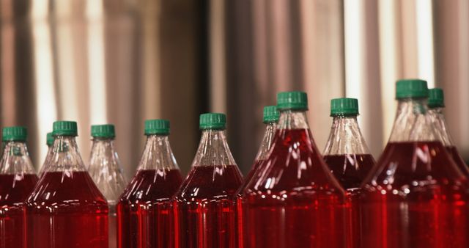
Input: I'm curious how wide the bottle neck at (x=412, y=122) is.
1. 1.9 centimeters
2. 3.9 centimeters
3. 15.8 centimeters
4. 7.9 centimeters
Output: 2
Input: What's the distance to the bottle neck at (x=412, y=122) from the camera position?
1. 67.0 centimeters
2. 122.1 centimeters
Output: 2
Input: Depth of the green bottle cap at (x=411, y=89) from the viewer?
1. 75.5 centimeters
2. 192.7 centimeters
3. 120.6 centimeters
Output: 3
